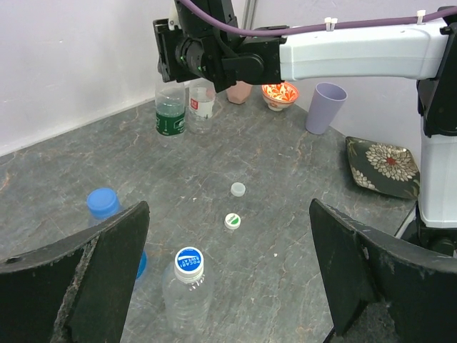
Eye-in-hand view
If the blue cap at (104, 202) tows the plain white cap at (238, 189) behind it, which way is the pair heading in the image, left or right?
left
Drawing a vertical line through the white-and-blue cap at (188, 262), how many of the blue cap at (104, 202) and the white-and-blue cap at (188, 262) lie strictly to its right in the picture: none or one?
none
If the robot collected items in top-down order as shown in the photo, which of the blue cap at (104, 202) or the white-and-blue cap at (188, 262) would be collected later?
the white-and-blue cap
